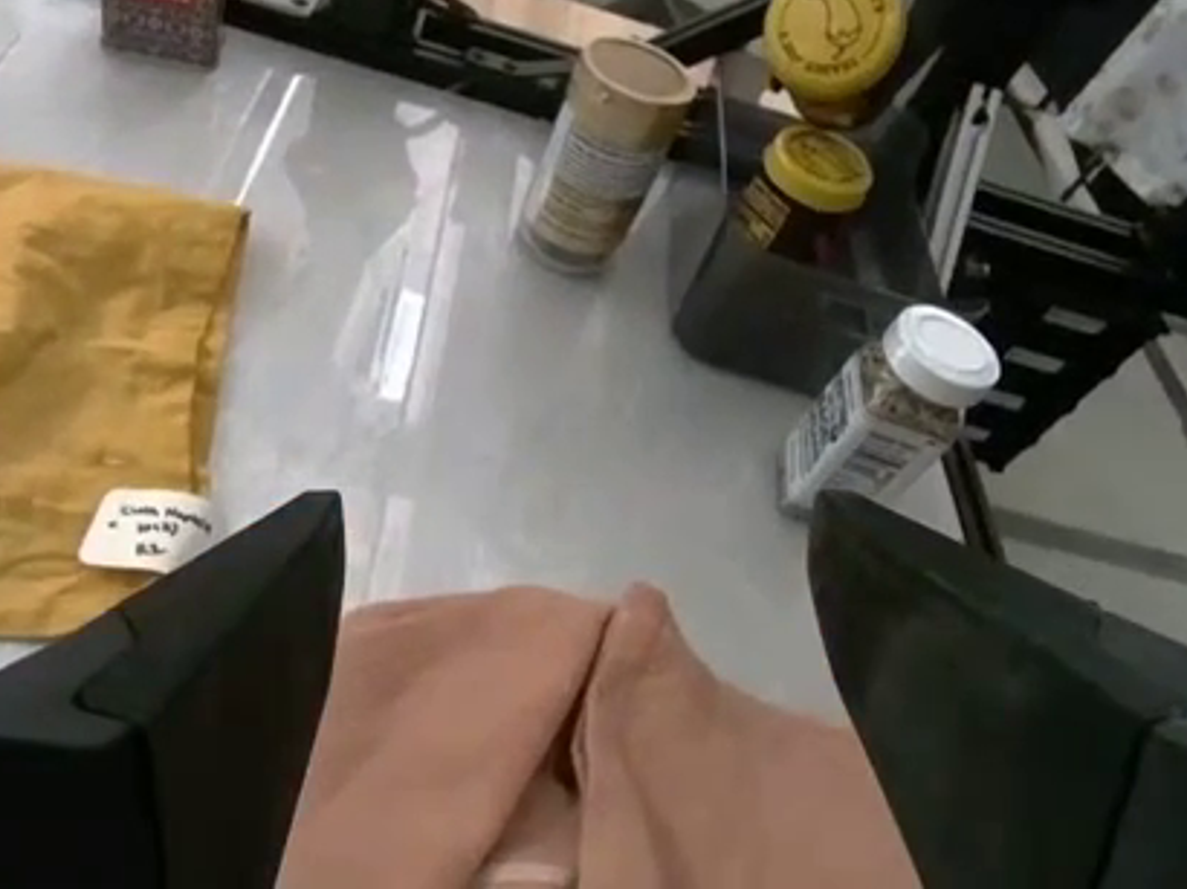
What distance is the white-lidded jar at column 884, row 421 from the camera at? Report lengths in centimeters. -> 38 centimeters
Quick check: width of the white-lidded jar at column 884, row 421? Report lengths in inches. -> 2 inches
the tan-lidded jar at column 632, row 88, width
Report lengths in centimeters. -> 5 centimeters
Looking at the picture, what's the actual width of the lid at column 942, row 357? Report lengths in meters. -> 0.04 meters
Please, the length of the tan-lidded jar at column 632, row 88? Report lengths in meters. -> 0.12 meters
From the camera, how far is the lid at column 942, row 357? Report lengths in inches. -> 14 inches
